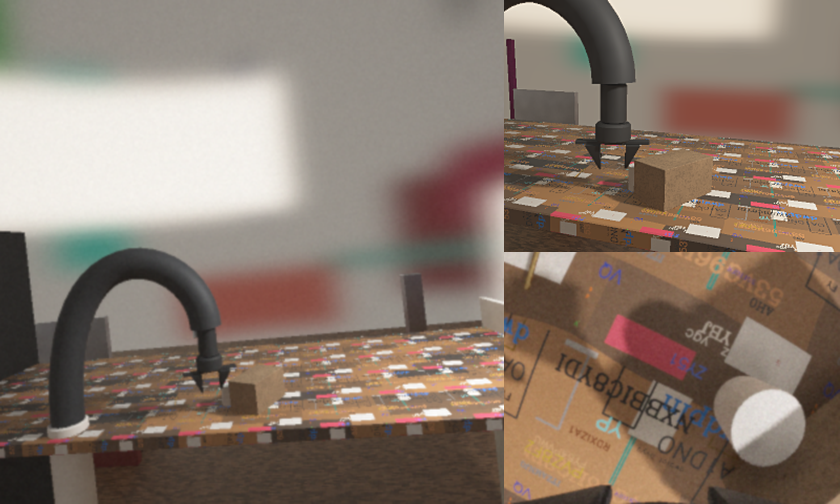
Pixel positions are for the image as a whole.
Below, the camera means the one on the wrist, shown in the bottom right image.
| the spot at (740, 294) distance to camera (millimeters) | 165 |
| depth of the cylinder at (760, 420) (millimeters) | 124 |
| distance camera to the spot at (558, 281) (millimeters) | 161 |
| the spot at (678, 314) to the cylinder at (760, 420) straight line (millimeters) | 76 |
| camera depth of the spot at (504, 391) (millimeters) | 169 |
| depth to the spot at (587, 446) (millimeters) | 174 |
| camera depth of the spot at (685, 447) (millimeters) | 175 |
